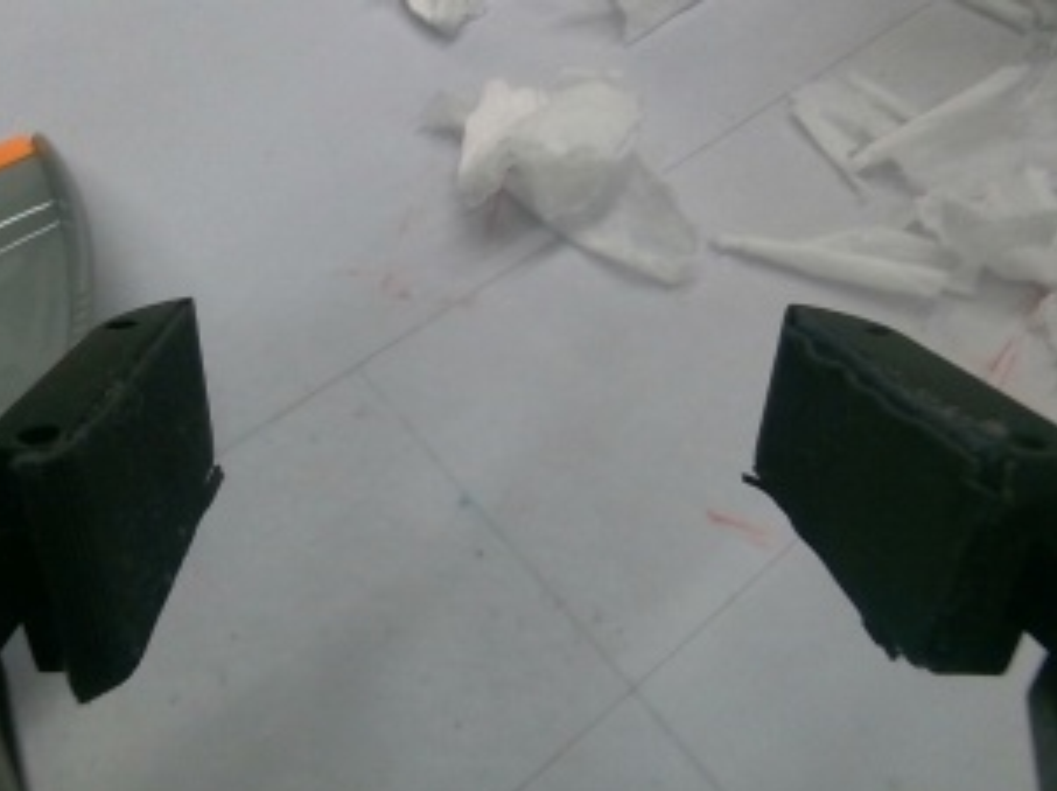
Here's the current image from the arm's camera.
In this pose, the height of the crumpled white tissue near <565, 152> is 24 mm.
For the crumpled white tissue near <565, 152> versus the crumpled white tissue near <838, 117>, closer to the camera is the crumpled white tissue near <565, 152>.
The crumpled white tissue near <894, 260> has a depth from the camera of 191 mm.
